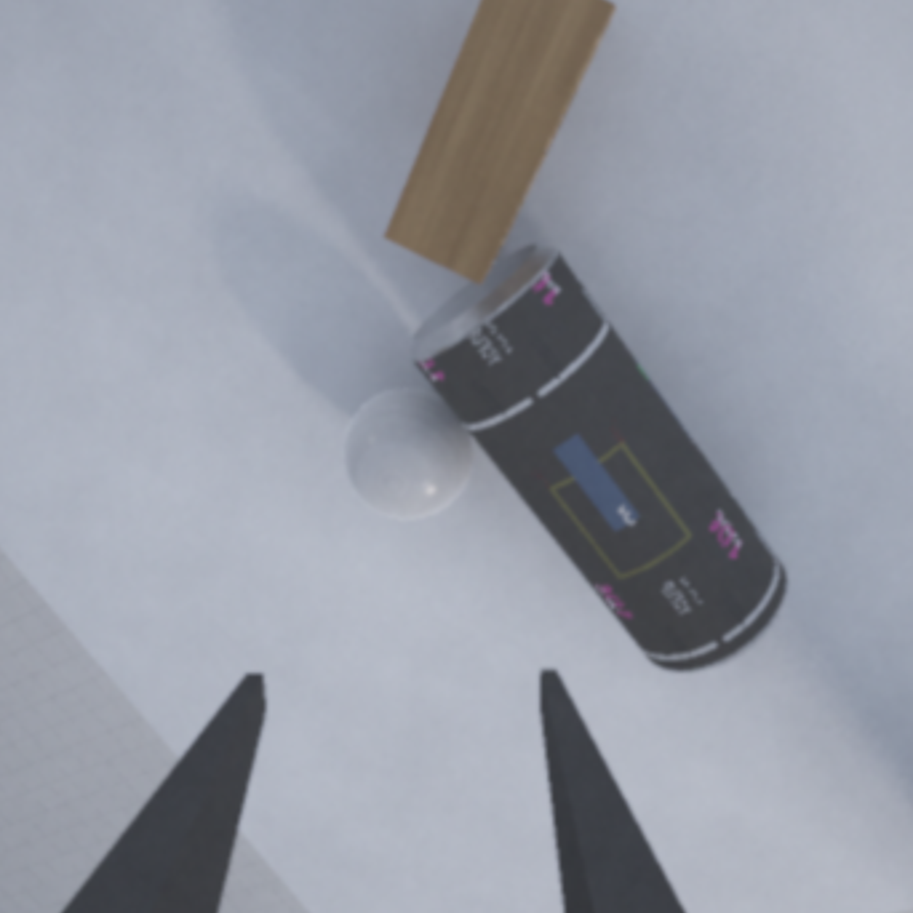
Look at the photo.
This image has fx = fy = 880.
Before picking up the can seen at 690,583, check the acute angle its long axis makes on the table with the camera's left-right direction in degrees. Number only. 52
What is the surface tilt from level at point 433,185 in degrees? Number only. 0
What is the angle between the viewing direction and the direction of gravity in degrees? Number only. 29
